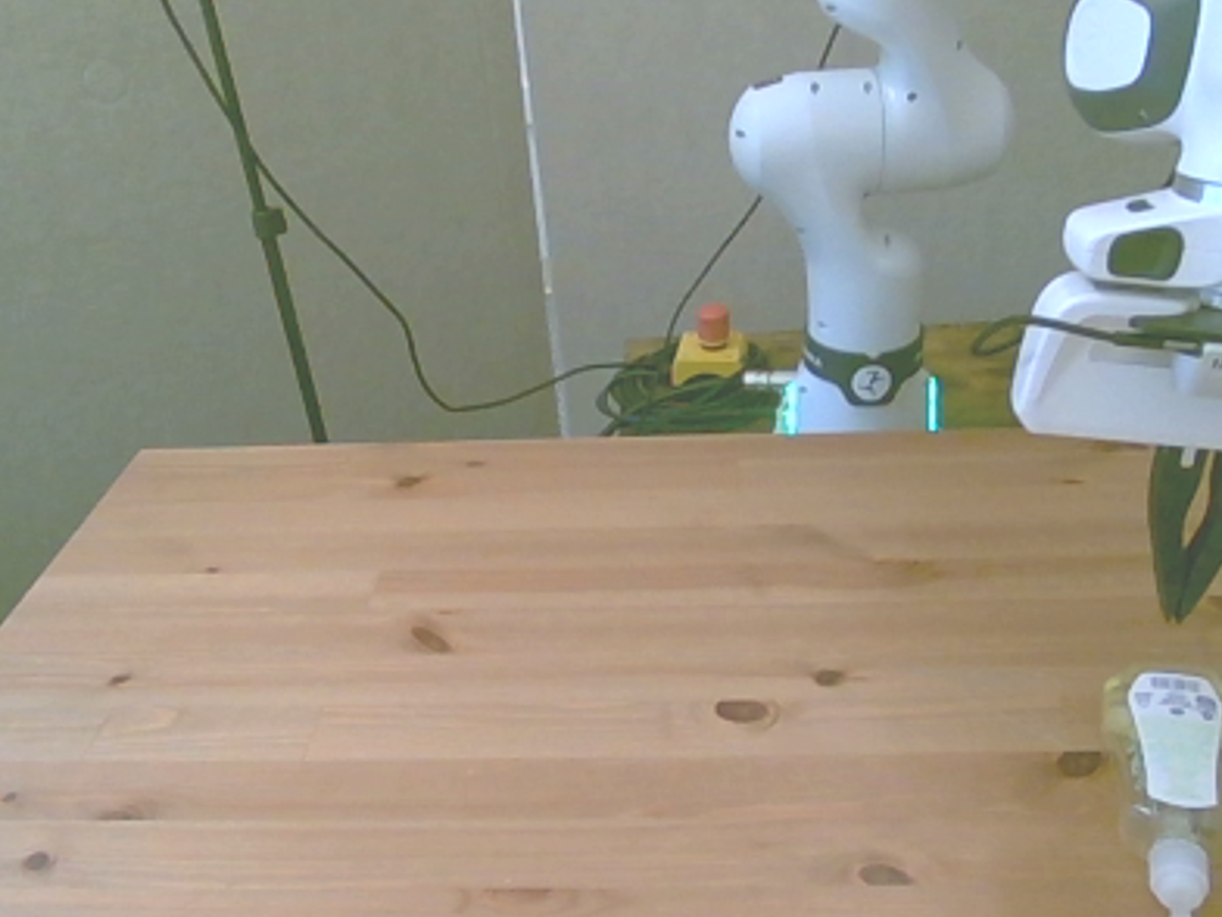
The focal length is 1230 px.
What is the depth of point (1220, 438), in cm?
58.3
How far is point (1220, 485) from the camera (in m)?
0.599
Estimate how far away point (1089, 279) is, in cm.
55.0
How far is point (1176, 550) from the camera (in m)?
0.615
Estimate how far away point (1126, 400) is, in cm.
58.2
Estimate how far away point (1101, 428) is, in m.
0.589
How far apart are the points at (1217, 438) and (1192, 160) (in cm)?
12.9
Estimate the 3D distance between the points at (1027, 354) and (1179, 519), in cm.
11.8
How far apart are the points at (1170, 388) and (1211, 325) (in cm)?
3.4
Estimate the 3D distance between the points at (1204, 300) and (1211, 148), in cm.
6.7
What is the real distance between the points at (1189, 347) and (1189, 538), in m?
0.099
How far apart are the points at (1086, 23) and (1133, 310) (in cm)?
14.7
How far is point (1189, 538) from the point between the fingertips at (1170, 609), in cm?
4.7
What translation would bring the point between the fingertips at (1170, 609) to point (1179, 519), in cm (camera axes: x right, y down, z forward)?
-0.8, -4.7, -3.2
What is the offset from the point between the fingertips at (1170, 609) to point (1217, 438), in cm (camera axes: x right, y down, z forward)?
0.0, -8.5, -5.7
